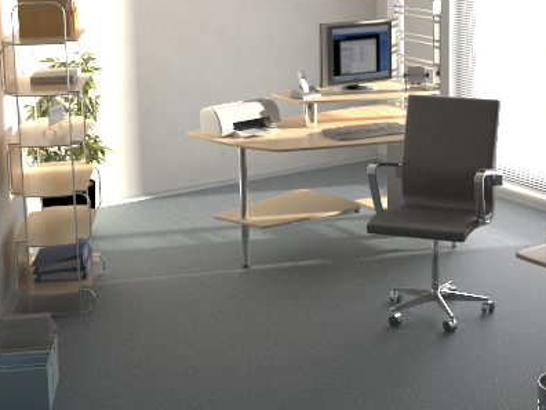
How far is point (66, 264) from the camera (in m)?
6.329
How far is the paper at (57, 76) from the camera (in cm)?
628.6
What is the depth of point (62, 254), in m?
6.303
